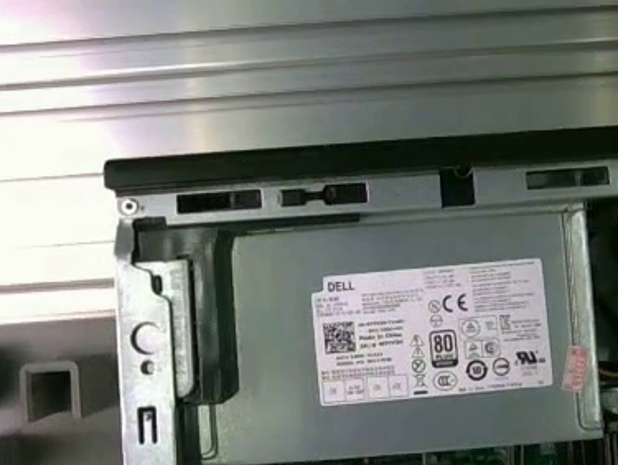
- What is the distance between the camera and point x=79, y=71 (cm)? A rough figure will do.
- 40 centimetres
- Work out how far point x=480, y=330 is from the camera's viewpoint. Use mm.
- 211 millimetres
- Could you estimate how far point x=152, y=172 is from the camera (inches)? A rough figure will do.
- 8 inches
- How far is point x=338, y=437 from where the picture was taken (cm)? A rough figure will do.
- 21 centimetres
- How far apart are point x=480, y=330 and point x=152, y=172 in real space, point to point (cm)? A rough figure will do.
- 12 centimetres
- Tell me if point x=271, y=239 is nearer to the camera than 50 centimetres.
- yes
